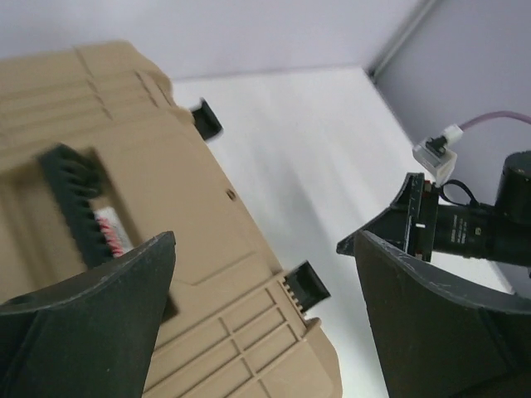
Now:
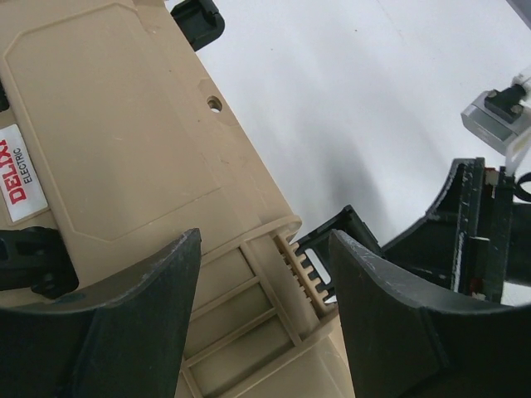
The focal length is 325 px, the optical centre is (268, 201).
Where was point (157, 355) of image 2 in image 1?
on the gripper
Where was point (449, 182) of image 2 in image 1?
moved
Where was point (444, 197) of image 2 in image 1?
moved
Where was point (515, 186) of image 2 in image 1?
moved
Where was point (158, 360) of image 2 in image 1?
on the gripper
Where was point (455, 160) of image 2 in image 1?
moved
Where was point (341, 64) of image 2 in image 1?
[284, 158]
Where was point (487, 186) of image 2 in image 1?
moved
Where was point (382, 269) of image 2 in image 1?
on the gripper
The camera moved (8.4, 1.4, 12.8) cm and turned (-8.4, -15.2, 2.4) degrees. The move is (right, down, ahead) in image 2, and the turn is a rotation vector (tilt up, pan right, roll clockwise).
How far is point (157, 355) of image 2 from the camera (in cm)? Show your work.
Same point in image 1: it moves with the camera, so can't triangulate
Depth by eye ≈ 9.6 cm
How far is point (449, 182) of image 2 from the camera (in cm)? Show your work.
Same point in image 1: it moved, so can't triangulate
Depth by eye ≈ 21.4 cm
